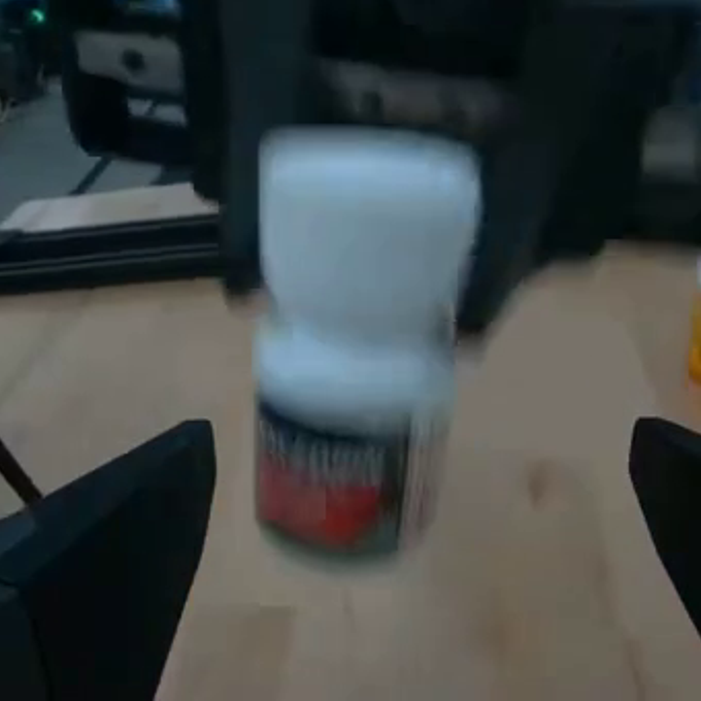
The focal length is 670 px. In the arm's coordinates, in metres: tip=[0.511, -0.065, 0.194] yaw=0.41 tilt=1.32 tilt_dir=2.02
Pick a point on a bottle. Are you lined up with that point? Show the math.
Bottle: pixel (359, 351)
Spot straight below the gripper: (426, 452)
Error right in the image ≈ -0.009 m
Error up in the image ≈ 0.004 m
Image right, in the arm's axes = (cos(yaw), sin(yaw)) = (cos(0.41), sin(0.41)) = (0.917, 0.399)
Image up, in the arm's axes = (-sin(yaw), cos(yaw)) = (-0.399, 0.917)
Move = error right * image right + error up * image up = -0.009 * (0.917, 0.399) + 0.004 * (-0.399, 0.917) = (-0.010, 0.000) m
Goal = tip + move = (0.511, -0.065) + (-0.010, 0.000) = (0.501, -0.065) m
Distance to move = sqrt((-0.010)^2 + 0.000^2) = 0.010 m
Lined up (within 0.02 m)? 0.010 < 0.02, so yes
